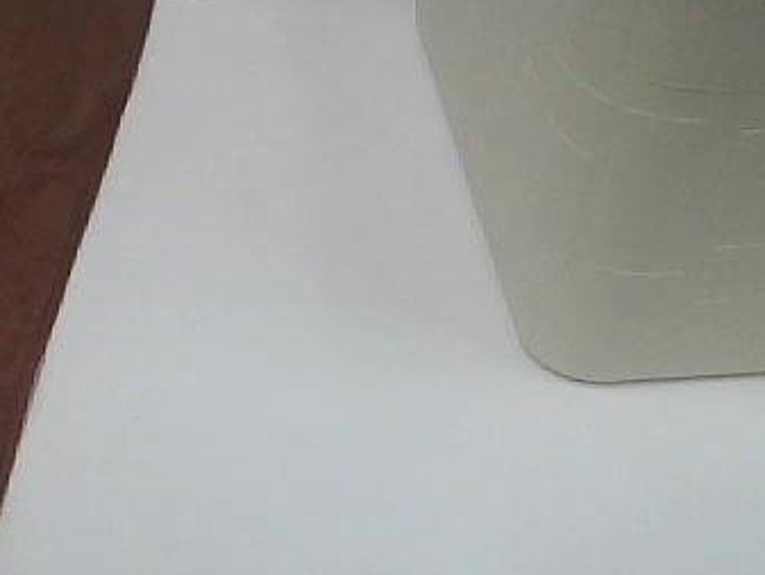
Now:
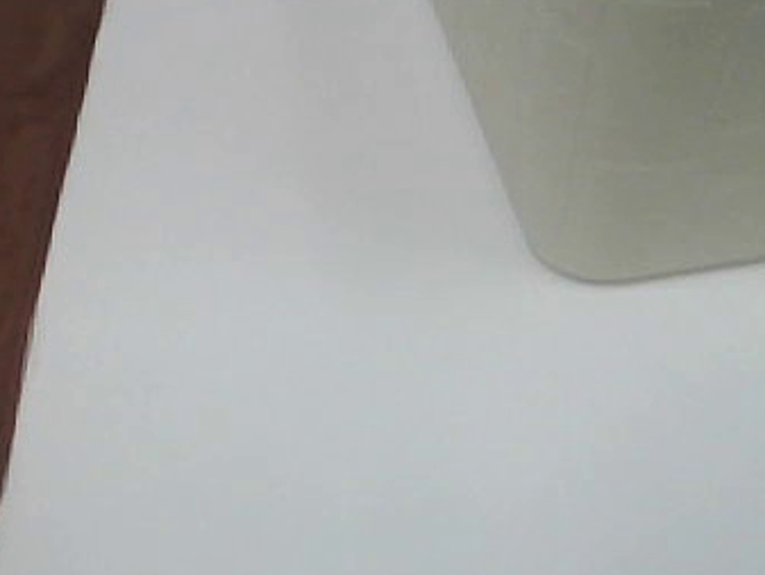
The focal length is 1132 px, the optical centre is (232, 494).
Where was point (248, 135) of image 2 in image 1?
[261, 213]
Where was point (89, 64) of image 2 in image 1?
[115, 134]
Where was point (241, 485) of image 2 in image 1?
[229, 537]
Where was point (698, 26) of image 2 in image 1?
[694, 146]
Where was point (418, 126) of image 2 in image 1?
[423, 221]
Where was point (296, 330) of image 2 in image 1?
[293, 397]
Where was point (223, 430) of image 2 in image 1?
[216, 484]
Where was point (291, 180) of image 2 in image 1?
[299, 259]
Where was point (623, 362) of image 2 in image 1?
[602, 456]
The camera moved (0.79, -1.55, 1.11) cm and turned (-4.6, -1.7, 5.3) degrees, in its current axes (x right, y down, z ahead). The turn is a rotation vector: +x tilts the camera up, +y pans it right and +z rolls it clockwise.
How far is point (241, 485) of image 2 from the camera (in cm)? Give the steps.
Match in image 1: (229, 537)
Lens distortion: small
Without the rotation = (229, 537) rotated by (4.6, 1.7, -5.3) degrees = (262, 445)
Disparity in y = 445 - 485 = -40 px
Pixels from centre = 445 - 494 = -49 px
Depth = (focal length × move down - pixels from centre × move ahead) / disparity = (1132 × (-1.55) - (-49) × 1.11) / (-40) = (-1754.6 - (-54.39)) / (-40) = -1700.21 / (-40) = 42.5 cm
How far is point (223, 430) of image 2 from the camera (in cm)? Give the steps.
Match in image 1: (216, 484)
Lens distortion: small
Without the rotation = (216, 484) rotated by (4.6, 1.7, -5.3) degrees = (244, 393)
Disparity in y = 393 - 430 = -37 px
Pixels from centre = 393 - 494 = -101 px
Depth = (focal length × move down - pixels from centre × move ahead) / disparity = (1132 × (-1.55) - (-101) × 1.11) / (-37) = (-1754.6 - (-112.11)) / (-37) = -1642.49 / (-37) = 44.4 cm
